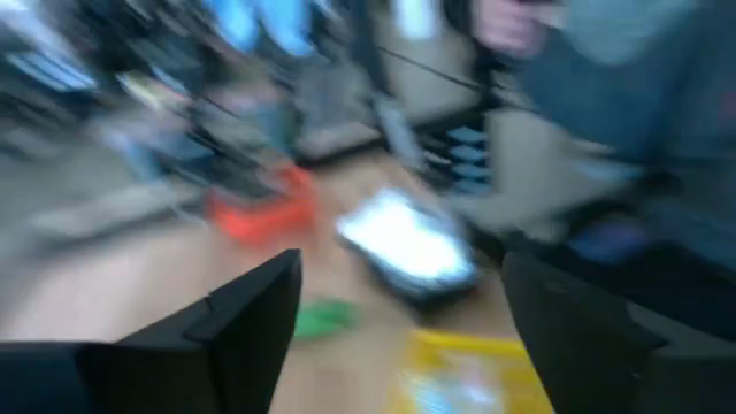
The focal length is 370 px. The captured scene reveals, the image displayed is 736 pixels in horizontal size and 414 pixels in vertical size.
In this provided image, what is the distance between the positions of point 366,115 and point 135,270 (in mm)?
495

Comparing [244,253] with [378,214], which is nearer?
[378,214]

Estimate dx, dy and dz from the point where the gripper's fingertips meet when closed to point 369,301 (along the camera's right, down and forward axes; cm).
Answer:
(-1.1, 9.2, 34.0)

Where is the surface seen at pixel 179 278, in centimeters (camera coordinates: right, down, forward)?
(-28.7, 10.4, 55.8)

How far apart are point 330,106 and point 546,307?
71.1 cm

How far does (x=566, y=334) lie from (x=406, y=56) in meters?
0.759

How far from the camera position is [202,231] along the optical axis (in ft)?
2.171

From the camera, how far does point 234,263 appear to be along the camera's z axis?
1.851 ft

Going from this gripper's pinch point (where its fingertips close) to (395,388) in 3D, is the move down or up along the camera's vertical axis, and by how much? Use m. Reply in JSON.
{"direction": "down", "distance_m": 0.149}

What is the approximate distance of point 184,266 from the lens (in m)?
0.582

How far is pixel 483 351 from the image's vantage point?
1.025 ft

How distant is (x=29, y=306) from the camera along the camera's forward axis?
1.872 feet

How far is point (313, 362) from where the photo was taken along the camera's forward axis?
0.391 meters

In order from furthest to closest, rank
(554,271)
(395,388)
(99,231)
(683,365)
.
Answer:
(99,231) > (395,388) > (554,271) > (683,365)

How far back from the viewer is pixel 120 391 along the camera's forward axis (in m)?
0.039

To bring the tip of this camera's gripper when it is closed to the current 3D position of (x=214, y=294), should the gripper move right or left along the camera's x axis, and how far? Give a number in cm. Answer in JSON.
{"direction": "left", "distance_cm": 4.2}

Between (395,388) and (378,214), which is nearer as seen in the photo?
(395,388)

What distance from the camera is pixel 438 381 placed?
0.963 ft

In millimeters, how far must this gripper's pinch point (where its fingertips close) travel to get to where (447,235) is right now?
330

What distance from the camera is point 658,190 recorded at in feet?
2.006

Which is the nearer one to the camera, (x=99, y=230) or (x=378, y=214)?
(x=378, y=214)

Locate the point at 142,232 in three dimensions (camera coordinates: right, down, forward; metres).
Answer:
(-0.434, 0.043, 0.701)

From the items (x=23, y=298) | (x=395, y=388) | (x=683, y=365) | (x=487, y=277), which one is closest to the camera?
(x=683, y=365)

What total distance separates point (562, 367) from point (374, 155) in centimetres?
73.3

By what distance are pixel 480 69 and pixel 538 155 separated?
24.3 centimetres

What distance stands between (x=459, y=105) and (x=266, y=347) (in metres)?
0.811

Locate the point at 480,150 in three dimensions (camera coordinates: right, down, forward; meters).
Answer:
(0.246, -0.135, 0.837)
